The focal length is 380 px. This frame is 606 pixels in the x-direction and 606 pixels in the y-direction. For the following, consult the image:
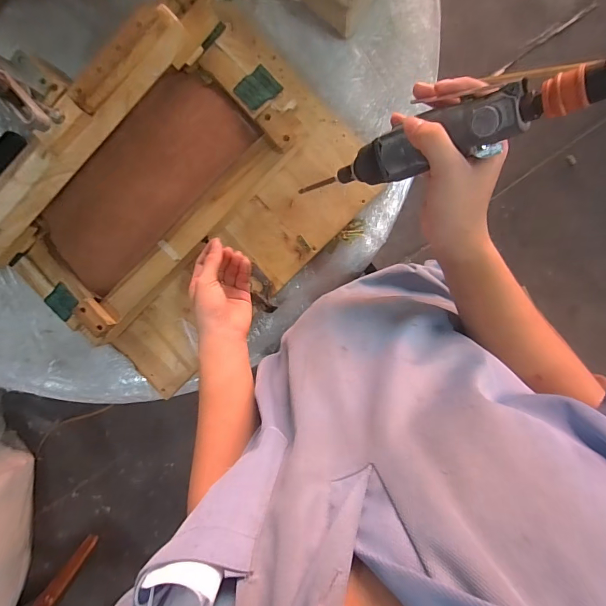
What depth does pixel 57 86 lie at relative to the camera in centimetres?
54.2

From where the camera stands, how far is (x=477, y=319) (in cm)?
36.2

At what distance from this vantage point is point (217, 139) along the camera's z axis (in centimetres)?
58.0

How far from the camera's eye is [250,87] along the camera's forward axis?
57.1 centimetres

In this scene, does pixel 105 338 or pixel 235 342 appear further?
pixel 105 338

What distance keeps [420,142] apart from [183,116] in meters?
0.399

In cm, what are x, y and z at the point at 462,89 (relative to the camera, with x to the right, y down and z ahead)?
(13.6, -18.1, 32.1)

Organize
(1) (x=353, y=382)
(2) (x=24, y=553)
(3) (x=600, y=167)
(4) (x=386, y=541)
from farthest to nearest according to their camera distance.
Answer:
(2) (x=24, y=553) > (3) (x=600, y=167) > (1) (x=353, y=382) > (4) (x=386, y=541)

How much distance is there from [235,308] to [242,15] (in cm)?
46.6

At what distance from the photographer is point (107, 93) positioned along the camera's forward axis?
511mm

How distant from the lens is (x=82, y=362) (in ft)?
2.345

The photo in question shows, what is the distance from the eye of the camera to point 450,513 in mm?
165

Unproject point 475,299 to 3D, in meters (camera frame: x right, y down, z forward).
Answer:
(0.165, -0.002, 0.357)

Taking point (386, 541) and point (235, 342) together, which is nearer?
point (386, 541)

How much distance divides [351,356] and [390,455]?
0.136 meters

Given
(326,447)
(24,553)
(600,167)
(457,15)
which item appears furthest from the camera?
(24,553)

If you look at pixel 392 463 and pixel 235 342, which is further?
pixel 235 342

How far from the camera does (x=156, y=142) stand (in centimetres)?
57.9

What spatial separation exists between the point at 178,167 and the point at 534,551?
595 millimetres

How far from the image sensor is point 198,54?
56.8 cm

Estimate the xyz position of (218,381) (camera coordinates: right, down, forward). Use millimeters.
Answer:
(-100, 96, 465)

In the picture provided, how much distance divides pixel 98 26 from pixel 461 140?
63.7cm

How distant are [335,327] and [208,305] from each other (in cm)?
18.0
